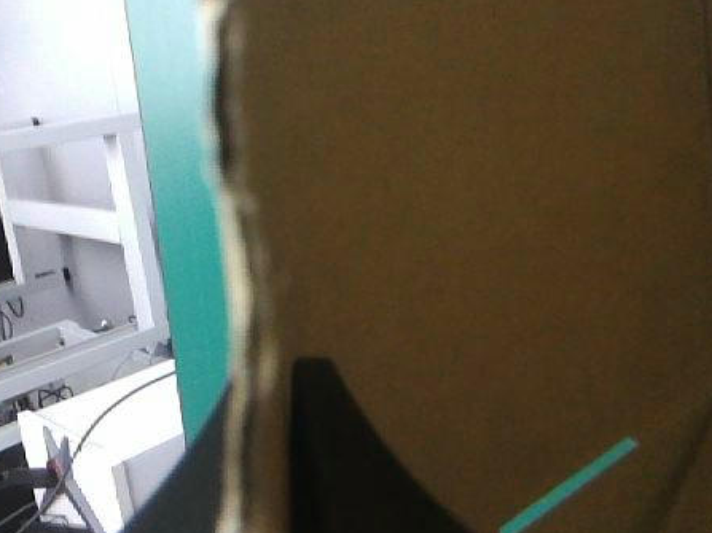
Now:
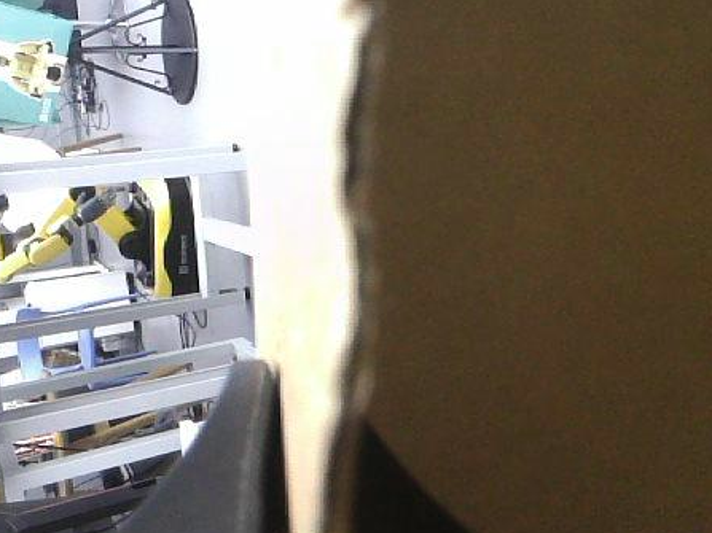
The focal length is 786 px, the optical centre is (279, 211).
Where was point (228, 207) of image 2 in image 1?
[35, 186]
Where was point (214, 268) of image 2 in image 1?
[27, 251]
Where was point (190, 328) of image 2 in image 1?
[5, 319]
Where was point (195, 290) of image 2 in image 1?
[7, 278]
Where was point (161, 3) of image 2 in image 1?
out of view
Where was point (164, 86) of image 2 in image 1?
out of view
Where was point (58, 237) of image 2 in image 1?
out of view
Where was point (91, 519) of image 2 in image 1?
out of view
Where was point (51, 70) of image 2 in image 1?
out of view
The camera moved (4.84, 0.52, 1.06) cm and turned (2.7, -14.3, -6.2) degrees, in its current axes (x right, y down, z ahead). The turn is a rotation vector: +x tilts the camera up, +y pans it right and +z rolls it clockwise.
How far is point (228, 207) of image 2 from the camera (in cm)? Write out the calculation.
Match in image 1: (35, 186)
Lens distortion: small
Without the rotation = (35, 186) rotated by (-2.7, 14.3, 6.2) degrees = (240, 209)
Disparity in x = 240 - 228 = 12 px
Pixels from centre = 240 - 279 = -39 px
Depth = (focal length · move right - pixels from centre · move ahead) / disparity = (786 · 4.84 - (-39) · 1.06) / 12 = (3804.24 - (-41.34)) / 12 = 3845.58 / 12 = 320.5 cm
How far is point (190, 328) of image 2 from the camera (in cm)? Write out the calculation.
Match in image 1: (5, 319)
Lens distortion: small
Without the rotation = (5, 319) rotated by (-2.7, 14.3, 6.2) degrees = (199, 332)
Disparity in x = 199 - 190 = 9 px, too small to triangulate
Estimated depth ≈ 382.7 cm
